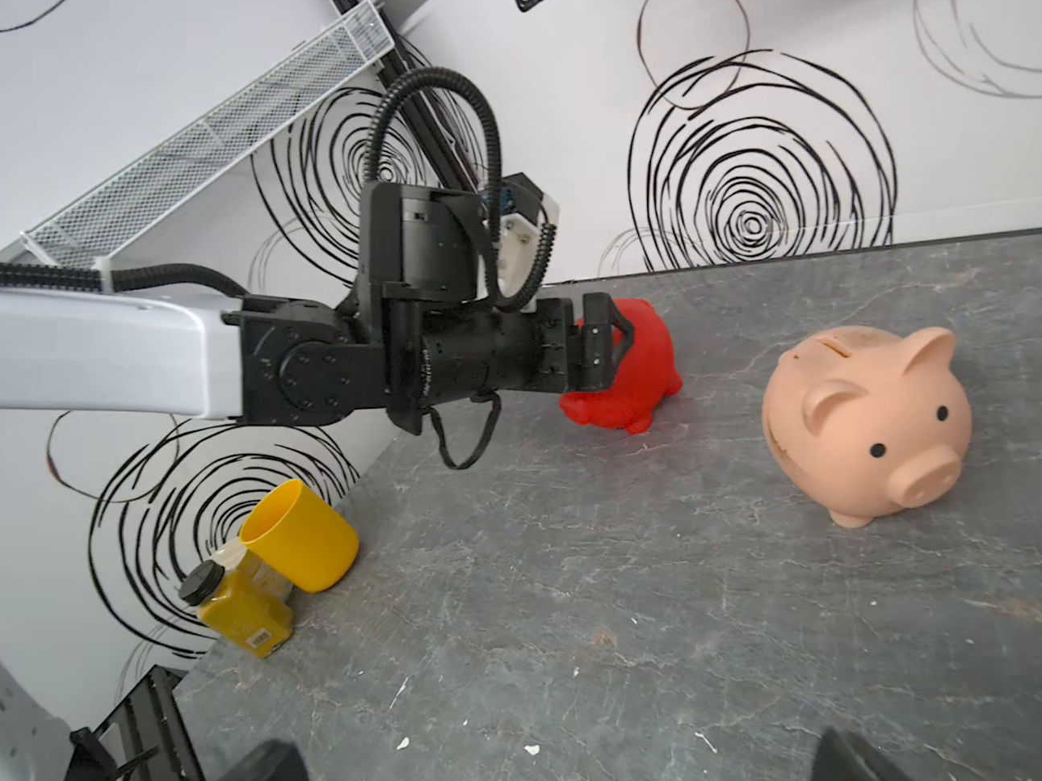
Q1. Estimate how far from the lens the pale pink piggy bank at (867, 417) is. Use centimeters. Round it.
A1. Around 29 cm.

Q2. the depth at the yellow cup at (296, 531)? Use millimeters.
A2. Roughly 555 mm.

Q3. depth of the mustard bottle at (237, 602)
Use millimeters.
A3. It's roughly 533 mm from the lens.

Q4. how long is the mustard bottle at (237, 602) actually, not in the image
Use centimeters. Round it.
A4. I make the mustard bottle at (237, 602) about 11 cm.

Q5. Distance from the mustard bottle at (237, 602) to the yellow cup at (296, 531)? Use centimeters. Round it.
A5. Close to 8 cm.

